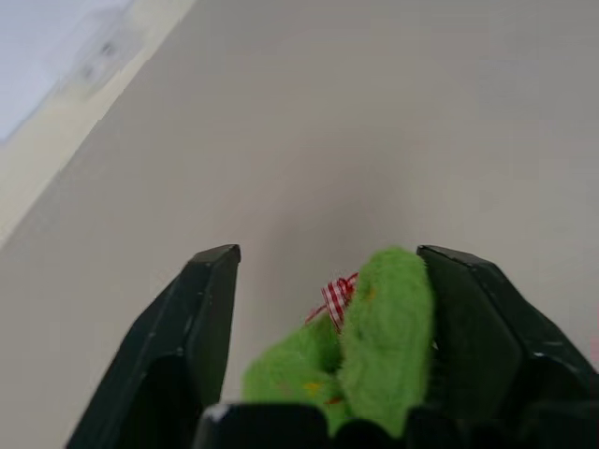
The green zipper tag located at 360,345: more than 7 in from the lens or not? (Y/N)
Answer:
N.
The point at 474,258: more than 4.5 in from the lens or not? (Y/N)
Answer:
N.
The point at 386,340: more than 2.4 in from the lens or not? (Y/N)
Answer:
Y.
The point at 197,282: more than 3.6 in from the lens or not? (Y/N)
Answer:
N.
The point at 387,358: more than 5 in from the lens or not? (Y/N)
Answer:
N.
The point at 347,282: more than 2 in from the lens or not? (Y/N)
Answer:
Y.
